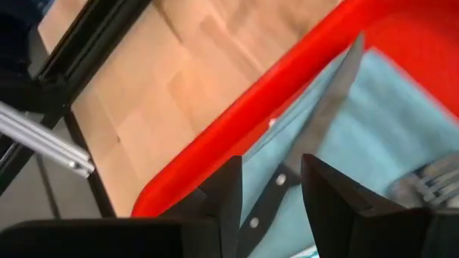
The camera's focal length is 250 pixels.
(1) If this photo were mirrored left-to-right, would the black frame rail at (117, 4) then appear to the left of the knife at (285, 178)?
Solution: no
(2) Discarding the one that sits higher in the picture, which of the black frame rail at (117, 4) or the knife at (285, 178) is kept?
Solution: the knife
(3) With pixel x growing to the right, is the x of the knife at (285, 178) minus the x of the black frame rail at (117, 4) positive or negative?
Solution: positive
